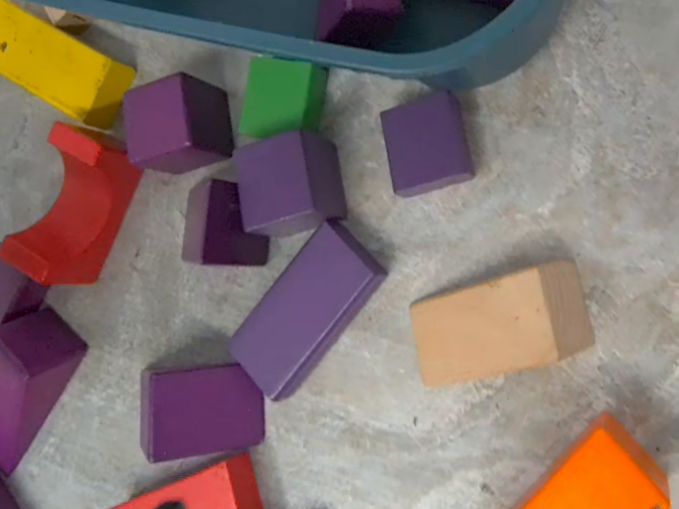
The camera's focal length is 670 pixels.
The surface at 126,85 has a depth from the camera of 32.5 cm.
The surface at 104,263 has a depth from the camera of 33.0 cm.
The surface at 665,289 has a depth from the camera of 22.2 cm.
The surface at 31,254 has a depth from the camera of 30.9 cm.
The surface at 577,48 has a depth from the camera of 23.6 cm.
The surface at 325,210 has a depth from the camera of 25.7 cm.
